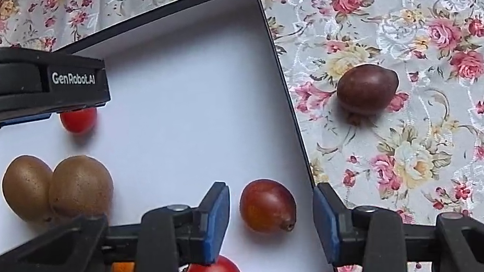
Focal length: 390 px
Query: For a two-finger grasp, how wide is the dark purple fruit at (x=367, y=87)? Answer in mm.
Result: 38
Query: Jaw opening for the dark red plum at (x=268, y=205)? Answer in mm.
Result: 36
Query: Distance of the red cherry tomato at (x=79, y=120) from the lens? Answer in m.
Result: 0.280
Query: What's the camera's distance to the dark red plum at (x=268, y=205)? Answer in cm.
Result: 23.3
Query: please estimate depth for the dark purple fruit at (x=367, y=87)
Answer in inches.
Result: 9.8
